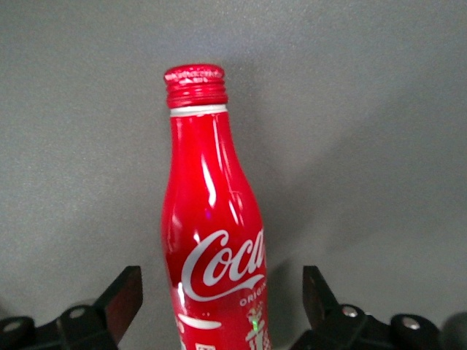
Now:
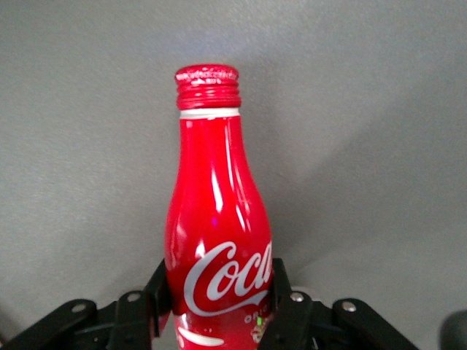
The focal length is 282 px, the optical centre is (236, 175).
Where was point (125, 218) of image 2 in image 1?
[114, 206]
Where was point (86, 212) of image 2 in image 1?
[76, 200]
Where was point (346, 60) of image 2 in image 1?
[330, 51]
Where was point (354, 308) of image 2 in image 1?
on the gripper
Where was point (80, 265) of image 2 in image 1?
[70, 252]
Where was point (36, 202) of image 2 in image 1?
[26, 190]
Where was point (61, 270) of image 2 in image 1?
[51, 258]
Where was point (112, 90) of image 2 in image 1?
[100, 79]
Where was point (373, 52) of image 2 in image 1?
[356, 44]
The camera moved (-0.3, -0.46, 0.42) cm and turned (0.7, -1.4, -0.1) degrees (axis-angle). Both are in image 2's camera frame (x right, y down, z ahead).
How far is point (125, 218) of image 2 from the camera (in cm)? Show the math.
Match in image 1: (114, 206)
Lens distortion: small
Without the rotation = (114, 206) rotated by (-0.7, 1.4, 0.1) degrees = (122, 209)
Disparity in y = 209 - 218 = -9 px, too small to triangulate
Depth by eye ~ 16.2 cm
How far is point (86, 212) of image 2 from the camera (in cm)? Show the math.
Match in image 1: (76, 200)
Lens distortion: small
Without the rotation = (76, 200) rotated by (-0.7, 1.4, 0.1) degrees = (85, 203)
Disparity in y = 203 - 212 = -9 px, too small to triangulate
Depth by eye ~ 16.2 cm
